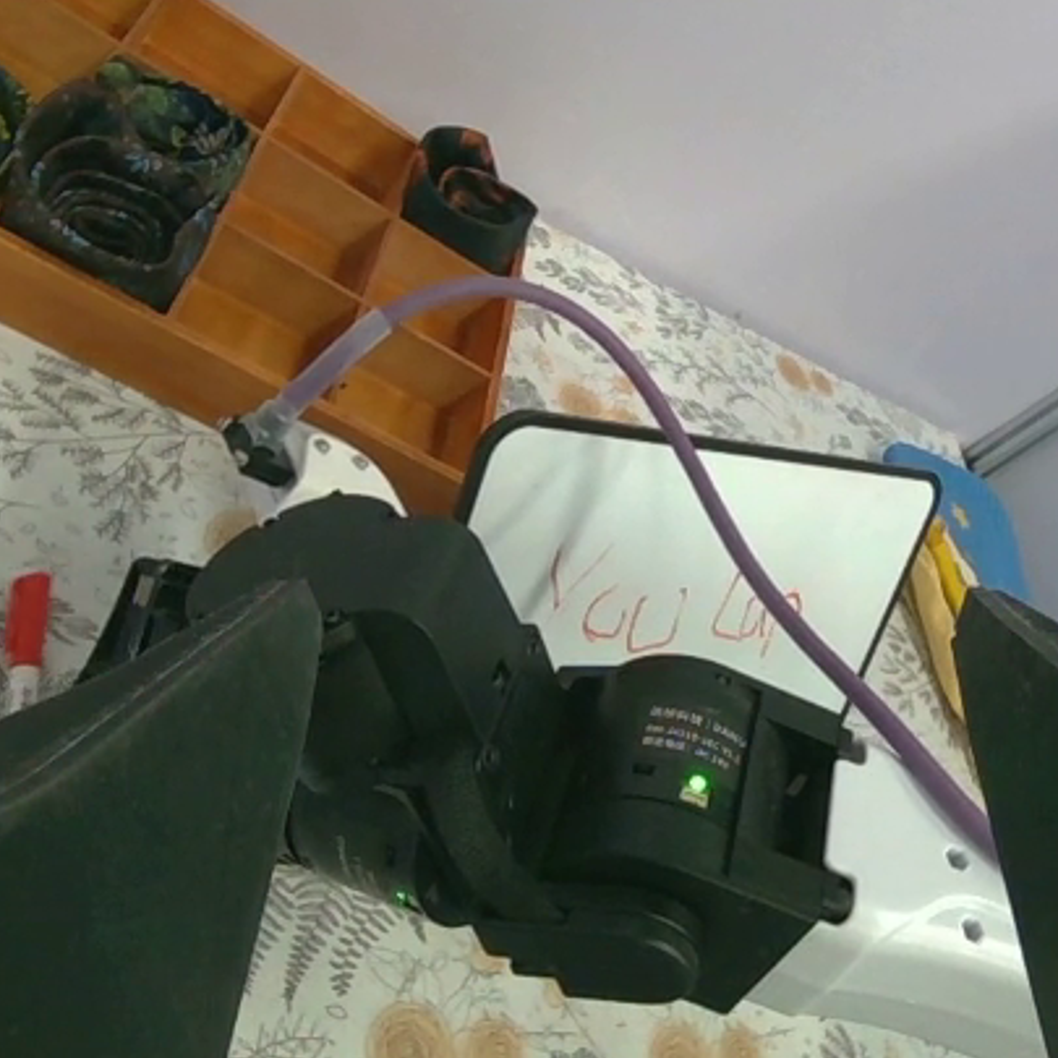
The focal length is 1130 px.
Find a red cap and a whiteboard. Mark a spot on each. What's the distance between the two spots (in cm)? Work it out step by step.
Red cap: pixel (32, 586), depth: about 44.0 cm
Whiteboard: pixel (586, 521), depth: about 45.5 cm
Offset across the image: about 21.9 cm
Depth offset = 45.5 - 44.0 = 1.5 cm
Distance = sqrt(offset across the image^2 + depth offset^2) = sqrt(21.9^2 + 1.5^2) = 22.0 cm
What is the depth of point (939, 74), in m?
0.814
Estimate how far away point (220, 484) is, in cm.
54.5
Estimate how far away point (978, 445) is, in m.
1.187
